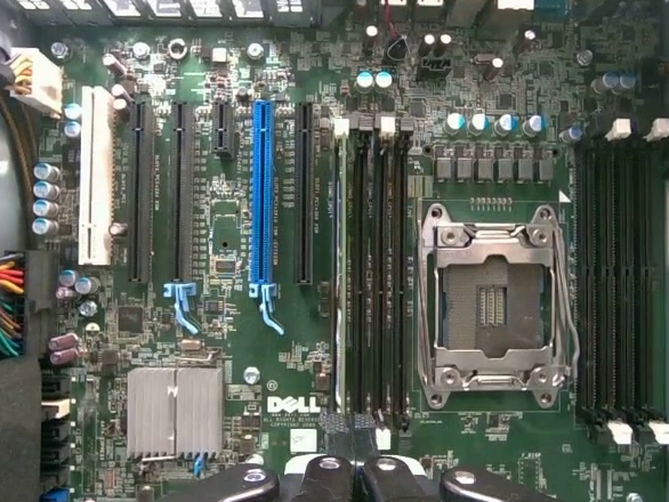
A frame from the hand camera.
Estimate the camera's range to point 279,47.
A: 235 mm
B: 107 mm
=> A
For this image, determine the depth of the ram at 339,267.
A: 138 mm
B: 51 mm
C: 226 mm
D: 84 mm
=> C
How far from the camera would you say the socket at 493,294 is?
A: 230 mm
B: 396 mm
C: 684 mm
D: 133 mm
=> A
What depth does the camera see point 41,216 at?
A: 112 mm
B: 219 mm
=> B
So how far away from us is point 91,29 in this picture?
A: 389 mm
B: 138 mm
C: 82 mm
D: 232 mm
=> D
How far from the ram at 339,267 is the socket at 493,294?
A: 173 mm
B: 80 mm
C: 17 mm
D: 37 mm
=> B
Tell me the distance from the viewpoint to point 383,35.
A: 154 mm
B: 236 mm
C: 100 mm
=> B
